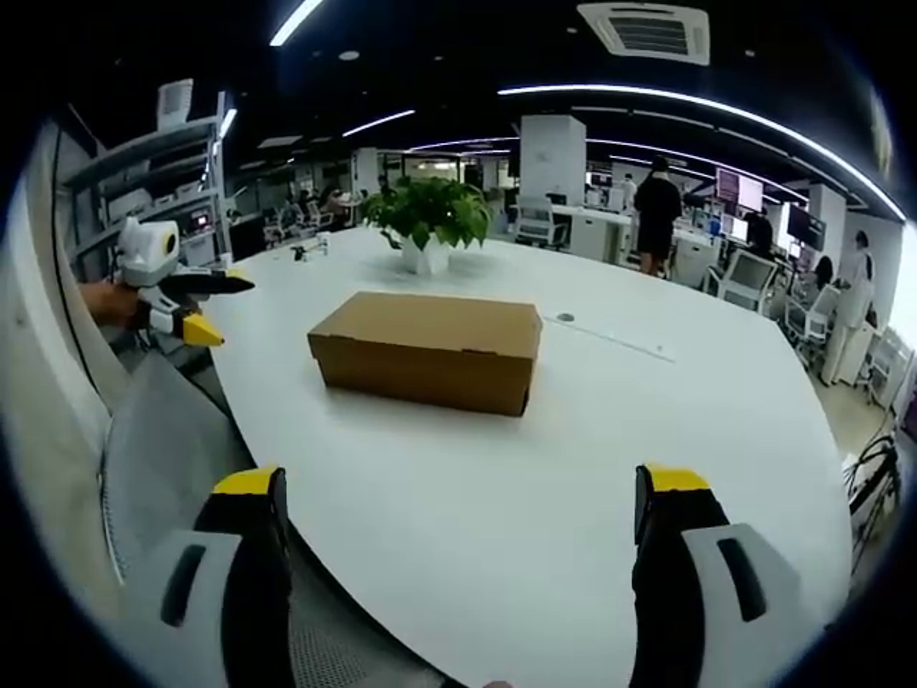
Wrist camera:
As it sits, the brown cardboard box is 92 millimeters tall.
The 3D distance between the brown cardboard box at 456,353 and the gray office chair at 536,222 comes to 3356 millimeters.
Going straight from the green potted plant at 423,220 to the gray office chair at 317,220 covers 5666 millimeters.
